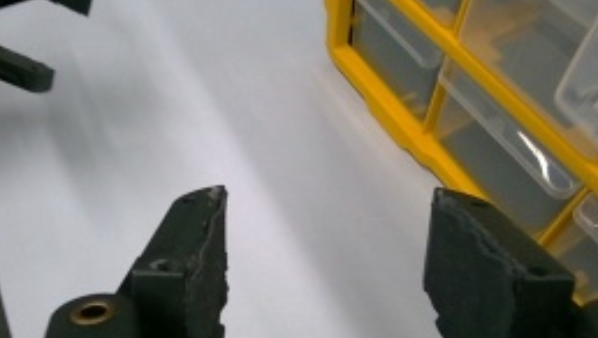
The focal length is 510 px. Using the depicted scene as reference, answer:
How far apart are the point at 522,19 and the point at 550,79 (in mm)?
36

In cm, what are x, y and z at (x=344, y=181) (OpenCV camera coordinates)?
(3.6, 1.1, 40.9)

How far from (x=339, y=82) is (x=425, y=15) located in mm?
142

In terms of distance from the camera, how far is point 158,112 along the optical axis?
0.454 m

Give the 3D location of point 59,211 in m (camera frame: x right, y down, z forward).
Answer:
(-0.191, 0.034, 0.390)

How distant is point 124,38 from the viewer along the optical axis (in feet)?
1.688

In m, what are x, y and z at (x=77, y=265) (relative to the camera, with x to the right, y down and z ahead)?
(-0.164, 0.071, 0.363)

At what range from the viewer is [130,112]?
45.4cm

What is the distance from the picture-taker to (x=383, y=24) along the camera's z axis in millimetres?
376

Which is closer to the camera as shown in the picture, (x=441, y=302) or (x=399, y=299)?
(x=441, y=302)

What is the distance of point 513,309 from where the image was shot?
0.070 m

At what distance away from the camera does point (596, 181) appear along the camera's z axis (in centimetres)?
26.8

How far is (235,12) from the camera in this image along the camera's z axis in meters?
0.541

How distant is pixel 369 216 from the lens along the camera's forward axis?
38.9 cm

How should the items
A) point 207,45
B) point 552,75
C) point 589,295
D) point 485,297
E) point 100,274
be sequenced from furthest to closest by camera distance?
point 207,45 → point 100,274 → point 589,295 → point 552,75 → point 485,297

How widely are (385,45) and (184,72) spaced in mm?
194

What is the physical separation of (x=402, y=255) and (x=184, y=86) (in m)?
0.254

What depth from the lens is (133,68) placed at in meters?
0.488

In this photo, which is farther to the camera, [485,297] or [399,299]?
[399,299]

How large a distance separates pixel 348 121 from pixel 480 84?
14.6 centimetres

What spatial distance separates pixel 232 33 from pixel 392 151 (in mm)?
213

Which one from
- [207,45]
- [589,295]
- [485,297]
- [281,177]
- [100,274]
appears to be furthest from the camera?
[207,45]

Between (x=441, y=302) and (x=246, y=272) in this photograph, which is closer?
(x=441, y=302)
